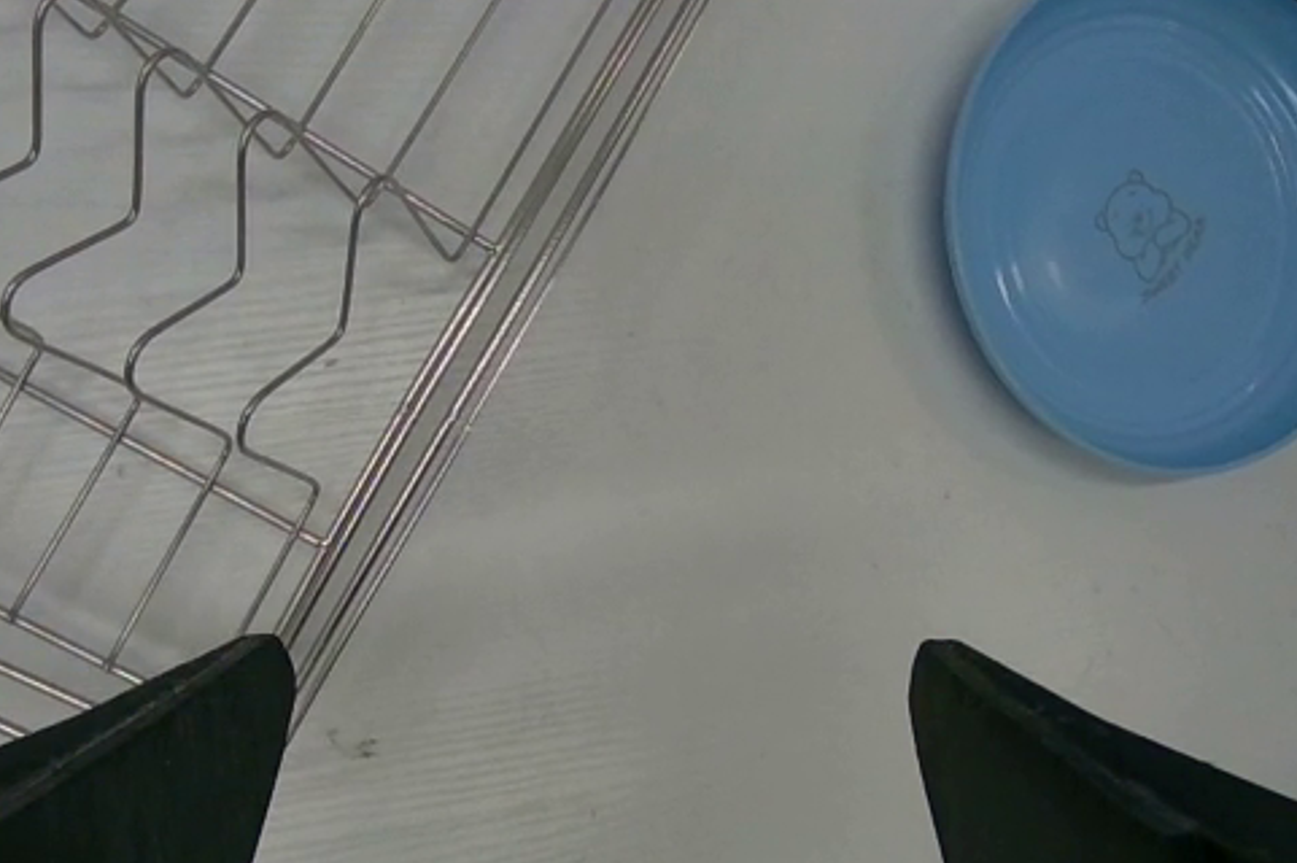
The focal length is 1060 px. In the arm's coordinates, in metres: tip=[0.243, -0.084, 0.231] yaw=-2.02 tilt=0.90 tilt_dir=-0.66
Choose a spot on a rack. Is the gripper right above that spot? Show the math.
Rack: at (198, 182)
Spot straight below the gripper: (458, 581)
Offset right in the image ≈ -0.082 m
Offset up in the image ≈ 0.127 m
Image right, in the arm's axes = (cos(yaw), sin(yaw)) = (cos(-2.02), sin(-2.02)) = (-0.434, -0.901)
Image up, in the arm's axes = (-sin(yaw), cos(yaw)) = (0.901, -0.434)
Move = offset right × image right + offset up × image up = -0.082 × (-0.434, -0.901) + 0.127 × (0.901, -0.434) = (0.150, 0.019) m
New position = tip + move = (0.243, -0.084) + (0.150, 0.019) = (0.393, -0.065) m
Length of the move = √(0.150² + 0.019²) = 0.151 m
Lined up (within 0.02 m)? 0.151 ≥ 0.02, so no
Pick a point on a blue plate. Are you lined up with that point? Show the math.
Blue plate: at (1168, 195)
Spot straight below the gripper: (458, 581)
Offset right in the image ≈ 0.276 m
Offset up in the image ≈ 0.151 m
Image right, in the arm's axes = (cos(yaw), sin(yaw)) = (cos(-2.02), sin(-2.02)) = (-0.434, -0.901)
Image up, in the arm's axes = (-sin(yaw), cos(yaw)) = (0.901, -0.434)
Move = offset right × image right + offset up × image up = 0.276 × (-0.434, -0.901) + 0.151 × (0.901, -0.434) = (0.016, -0.314) m
New position = tip + move = (0.243, -0.084) + (0.016, -0.314) = (0.259, -0.398) m
Length of the move = √(0.016² + (-0.314)²) = 0.314 m
Lined up (within 0.02 m)? 0.314 ≥ 0.02, so no
